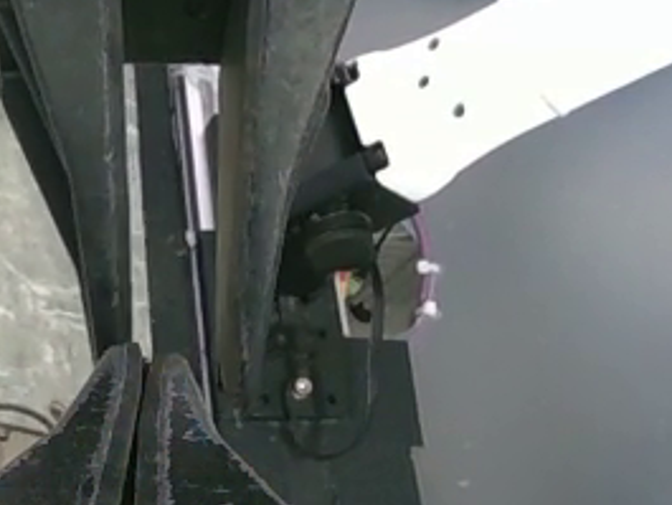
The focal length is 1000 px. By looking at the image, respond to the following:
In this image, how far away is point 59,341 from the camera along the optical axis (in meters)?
0.530

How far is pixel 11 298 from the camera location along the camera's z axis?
52.9 cm

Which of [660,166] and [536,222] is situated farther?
[660,166]

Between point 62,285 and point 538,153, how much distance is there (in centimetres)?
36.8

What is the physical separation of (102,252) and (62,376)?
0.389 meters

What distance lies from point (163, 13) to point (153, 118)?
442 mm

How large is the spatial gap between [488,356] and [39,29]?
1.726 ft

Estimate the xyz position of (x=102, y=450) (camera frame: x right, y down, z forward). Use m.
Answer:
(-0.024, 0.020, 0.100)

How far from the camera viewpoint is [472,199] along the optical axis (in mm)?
697

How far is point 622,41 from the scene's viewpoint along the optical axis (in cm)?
43.3

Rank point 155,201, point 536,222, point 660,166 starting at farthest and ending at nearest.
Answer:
point 660,166
point 536,222
point 155,201

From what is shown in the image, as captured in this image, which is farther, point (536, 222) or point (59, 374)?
point (536, 222)

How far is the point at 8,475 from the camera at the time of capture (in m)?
0.091

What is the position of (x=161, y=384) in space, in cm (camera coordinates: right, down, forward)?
(-2.3, 1.7, 12.6)

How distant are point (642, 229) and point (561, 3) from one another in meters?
0.342

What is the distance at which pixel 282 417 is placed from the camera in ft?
1.834

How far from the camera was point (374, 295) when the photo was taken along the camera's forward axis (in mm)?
589

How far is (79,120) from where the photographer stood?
0.486ft

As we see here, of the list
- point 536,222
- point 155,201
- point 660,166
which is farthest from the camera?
point 660,166

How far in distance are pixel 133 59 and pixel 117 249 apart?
0.062 m

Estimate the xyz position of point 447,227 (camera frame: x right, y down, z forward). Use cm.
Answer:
(7.2, -1.7, 67.6)

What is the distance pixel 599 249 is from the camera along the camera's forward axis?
72.3cm

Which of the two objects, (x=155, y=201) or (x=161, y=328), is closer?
(x=161, y=328)
